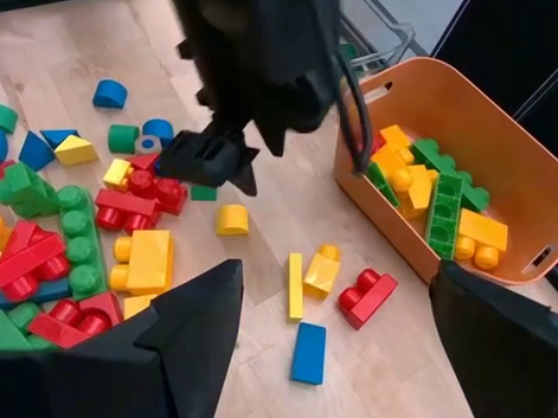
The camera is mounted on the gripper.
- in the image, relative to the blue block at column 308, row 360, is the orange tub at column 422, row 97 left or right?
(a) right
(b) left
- a
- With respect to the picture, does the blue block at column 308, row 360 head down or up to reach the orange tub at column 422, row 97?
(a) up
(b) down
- a
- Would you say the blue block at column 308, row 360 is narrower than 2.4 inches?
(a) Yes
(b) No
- a
